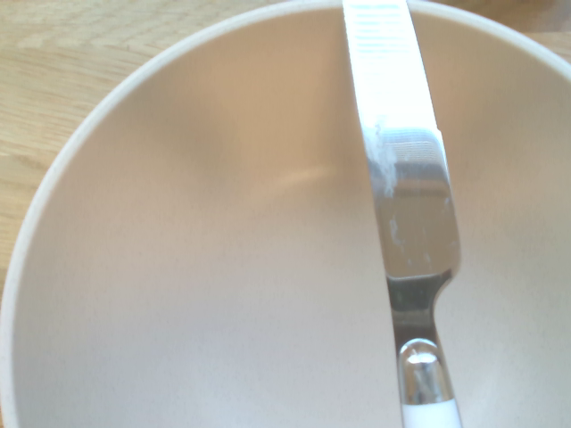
The camera sees the white bowl at pixel (178,294) at a depth of 224 mm.
Straight-line distance, the white bowl at pixel (178,294) to the spot at pixel (152,201): 43 mm.
The camera is separated from the spot at pixel (484,126) by 198 mm.
The distance of the spot at pixel (127,54) from the spot at pixel (504,75) is about 180 mm.
The depth gap between the spot at pixel (504,75) and the farther spot at pixel (127,54) is 94 mm.
From where the picture was taken, the spot at pixel (541,103) is about 179 mm away.
